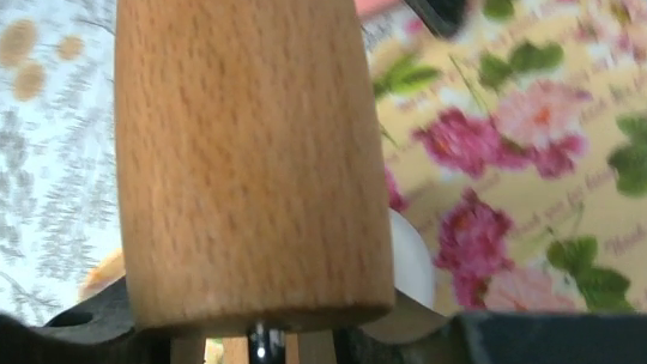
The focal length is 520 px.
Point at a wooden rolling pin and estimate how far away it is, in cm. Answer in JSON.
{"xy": [246, 93], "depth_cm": 6.7}
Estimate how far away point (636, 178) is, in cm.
20.5
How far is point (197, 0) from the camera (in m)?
0.072
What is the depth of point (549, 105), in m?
0.226
